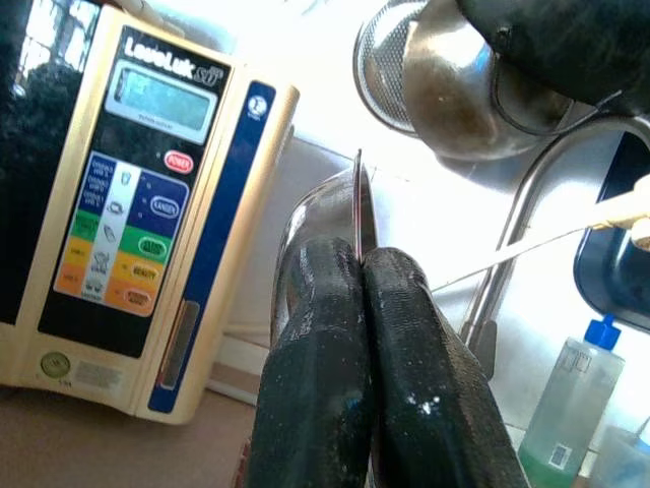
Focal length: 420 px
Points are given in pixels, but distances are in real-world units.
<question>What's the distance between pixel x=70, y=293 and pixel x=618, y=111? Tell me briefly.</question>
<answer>Estimated: 456 millimetres.</answer>
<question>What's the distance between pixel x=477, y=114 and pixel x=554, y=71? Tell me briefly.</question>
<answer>Estimated: 66 millimetres.</answer>
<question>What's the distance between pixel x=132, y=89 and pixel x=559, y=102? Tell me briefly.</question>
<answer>Estimated: 354 millimetres.</answer>
